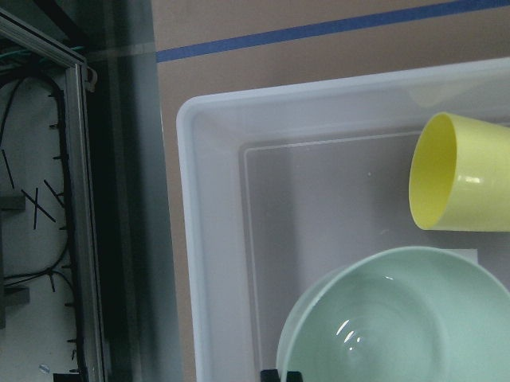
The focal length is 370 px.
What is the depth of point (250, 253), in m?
0.302
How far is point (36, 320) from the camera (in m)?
1.195
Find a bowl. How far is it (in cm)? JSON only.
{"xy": [413, 313], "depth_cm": 22.2}
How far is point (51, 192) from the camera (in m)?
1.187
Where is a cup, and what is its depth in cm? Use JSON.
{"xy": [459, 178], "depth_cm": 21.0}
